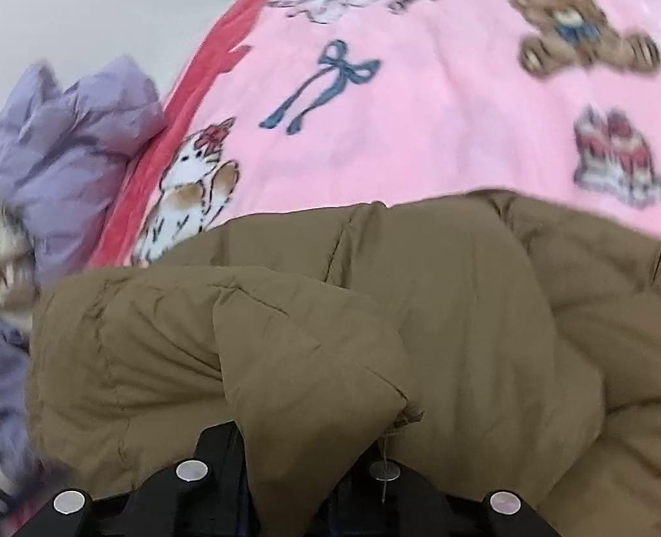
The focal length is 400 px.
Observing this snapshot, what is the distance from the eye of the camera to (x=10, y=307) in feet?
1.736

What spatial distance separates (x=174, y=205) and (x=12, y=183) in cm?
30.3

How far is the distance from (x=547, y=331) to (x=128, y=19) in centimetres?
113.0

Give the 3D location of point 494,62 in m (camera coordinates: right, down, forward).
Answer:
(0.193, -0.238, 0.391)

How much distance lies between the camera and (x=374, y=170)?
39.5 cm

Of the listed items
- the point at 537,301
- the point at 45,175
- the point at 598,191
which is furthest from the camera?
the point at 45,175

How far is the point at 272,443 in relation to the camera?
0.260 ft

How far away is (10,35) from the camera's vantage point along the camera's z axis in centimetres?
54.9

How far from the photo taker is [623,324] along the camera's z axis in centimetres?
15.4

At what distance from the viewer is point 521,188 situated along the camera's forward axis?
0.314 metres

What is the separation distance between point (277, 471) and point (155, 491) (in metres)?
0.027

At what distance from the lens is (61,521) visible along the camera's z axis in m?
0.051

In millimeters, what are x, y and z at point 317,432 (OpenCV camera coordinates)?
(-2, 34, 79)

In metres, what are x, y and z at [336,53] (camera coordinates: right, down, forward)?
(0.017, -0.313, 0.525)

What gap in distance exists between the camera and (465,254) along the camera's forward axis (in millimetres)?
180

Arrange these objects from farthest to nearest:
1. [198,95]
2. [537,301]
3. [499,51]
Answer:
[198,95] → [499,51] → [537,301]

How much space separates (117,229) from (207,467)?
0.611 m

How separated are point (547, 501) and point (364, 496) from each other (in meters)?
0.138

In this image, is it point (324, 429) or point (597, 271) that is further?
point (597, 271)

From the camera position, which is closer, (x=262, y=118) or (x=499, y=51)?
(x=499, y=51)

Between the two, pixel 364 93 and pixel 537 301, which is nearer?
pixel 537 301

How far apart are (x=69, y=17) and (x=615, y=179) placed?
1073 millimetres

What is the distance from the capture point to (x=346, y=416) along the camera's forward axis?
0.264ft
